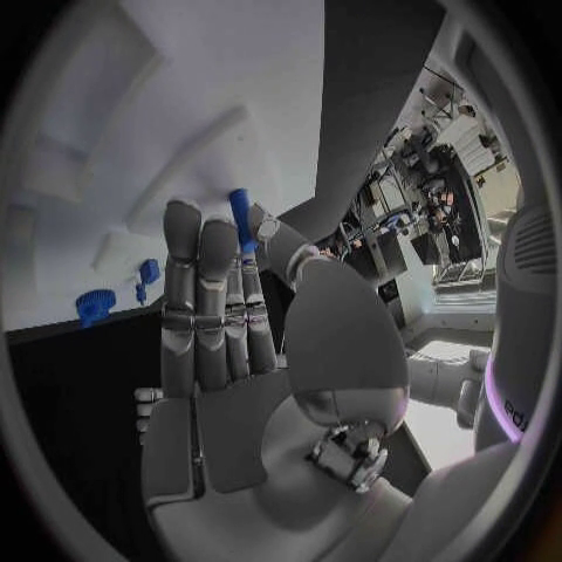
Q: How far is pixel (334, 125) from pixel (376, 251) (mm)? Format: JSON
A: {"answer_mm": 1196}
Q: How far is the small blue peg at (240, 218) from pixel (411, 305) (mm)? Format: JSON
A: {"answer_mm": 3692}
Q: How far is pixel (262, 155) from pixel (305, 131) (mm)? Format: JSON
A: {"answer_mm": 37}
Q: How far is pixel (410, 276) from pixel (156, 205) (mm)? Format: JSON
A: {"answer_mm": 3651}
